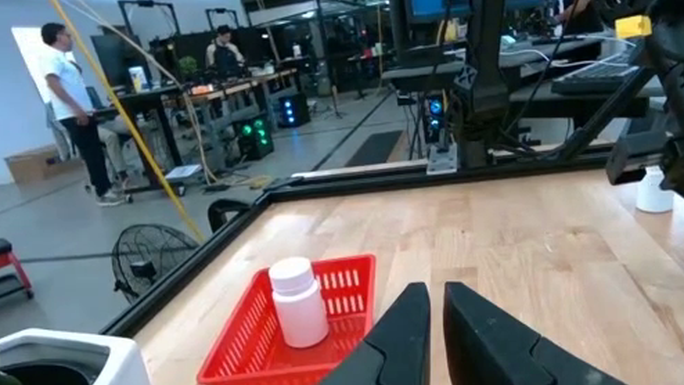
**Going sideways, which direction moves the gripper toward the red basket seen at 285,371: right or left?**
left

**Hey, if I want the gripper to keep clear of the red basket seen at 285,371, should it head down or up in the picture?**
up

